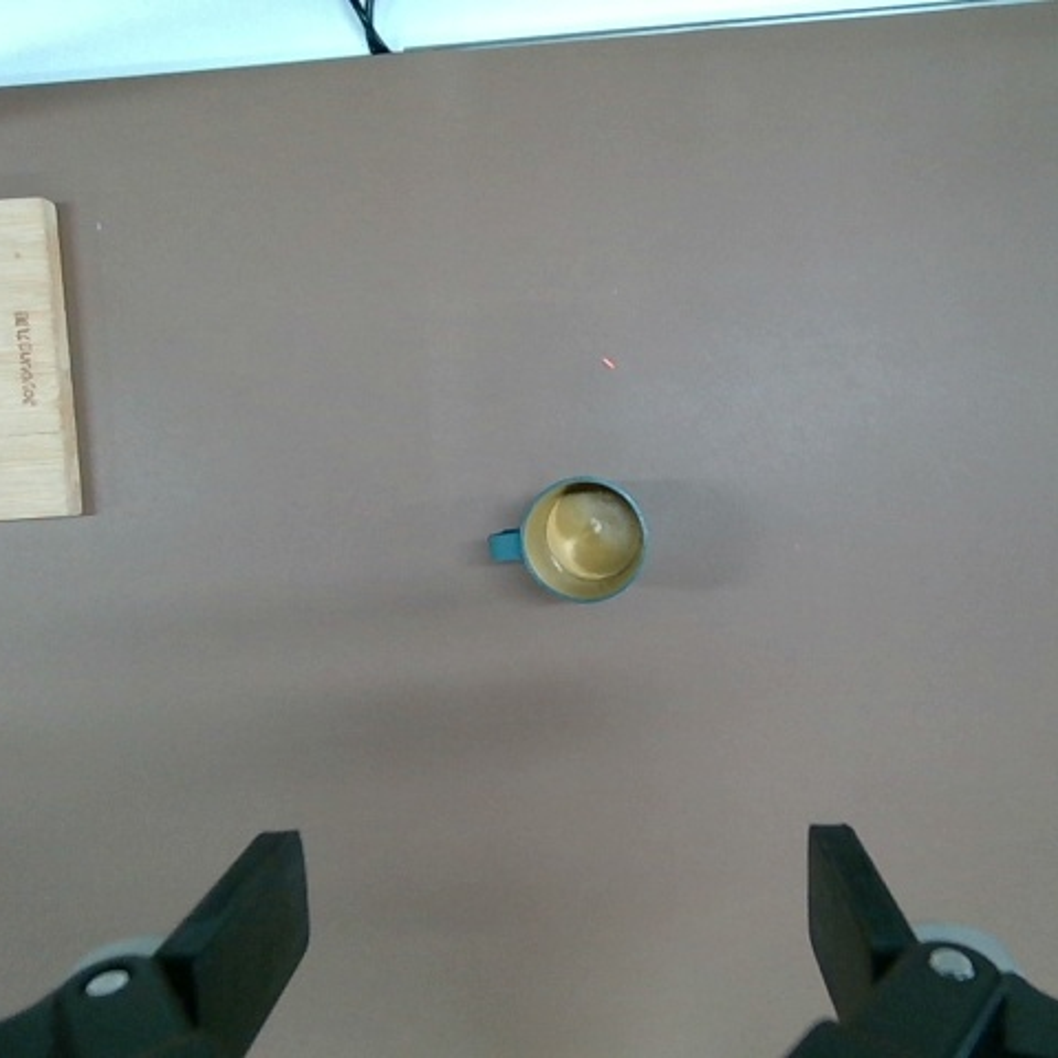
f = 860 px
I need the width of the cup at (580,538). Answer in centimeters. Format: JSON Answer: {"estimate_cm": 8.9}
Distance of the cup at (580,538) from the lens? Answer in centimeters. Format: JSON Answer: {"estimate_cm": 63.5}
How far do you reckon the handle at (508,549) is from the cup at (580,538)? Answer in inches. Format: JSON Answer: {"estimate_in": 2.1}
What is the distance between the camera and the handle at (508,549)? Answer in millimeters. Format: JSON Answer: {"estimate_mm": 631}
